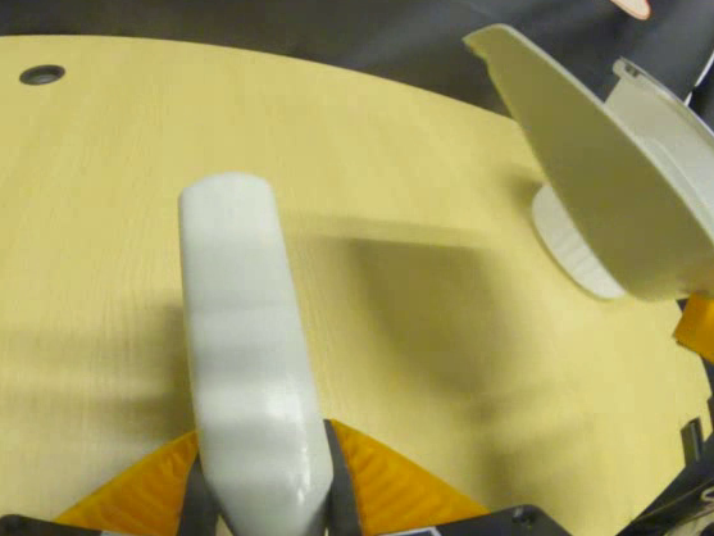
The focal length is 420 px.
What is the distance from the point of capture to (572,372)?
0.377 meters

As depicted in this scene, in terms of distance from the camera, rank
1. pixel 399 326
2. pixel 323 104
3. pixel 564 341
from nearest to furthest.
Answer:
1. pixel 399 326
2. pixel 564 341
3. pixel 323 104

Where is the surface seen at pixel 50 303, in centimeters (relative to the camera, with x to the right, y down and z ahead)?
(-19.3, 3.0, 20.5)

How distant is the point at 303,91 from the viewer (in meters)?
0.515

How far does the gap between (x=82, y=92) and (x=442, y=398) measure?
1.659ft

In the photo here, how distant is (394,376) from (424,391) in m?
0.029

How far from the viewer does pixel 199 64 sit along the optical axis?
46.9 centimetres

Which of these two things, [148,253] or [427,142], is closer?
[148,253]

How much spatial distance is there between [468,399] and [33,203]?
0.390m

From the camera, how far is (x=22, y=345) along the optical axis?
0.589 feet

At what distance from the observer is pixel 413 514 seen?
0.292ft

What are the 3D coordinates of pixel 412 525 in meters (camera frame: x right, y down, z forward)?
(0.019, 0.074, 0.084)

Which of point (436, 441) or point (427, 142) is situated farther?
point (427, 142)

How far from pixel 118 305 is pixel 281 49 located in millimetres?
557

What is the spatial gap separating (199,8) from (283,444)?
2.157ft

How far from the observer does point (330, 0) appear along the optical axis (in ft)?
1.701

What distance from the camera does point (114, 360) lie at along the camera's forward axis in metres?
0.206

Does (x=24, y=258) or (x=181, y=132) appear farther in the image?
(x=181, y=132)

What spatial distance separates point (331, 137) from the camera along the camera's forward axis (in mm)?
456

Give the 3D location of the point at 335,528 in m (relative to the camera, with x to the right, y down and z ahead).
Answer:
(-0.001, 0.077, 0.085)

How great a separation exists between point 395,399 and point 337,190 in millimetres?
230

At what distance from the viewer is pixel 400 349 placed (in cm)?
30.7

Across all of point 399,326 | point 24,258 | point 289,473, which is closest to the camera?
point 289,473
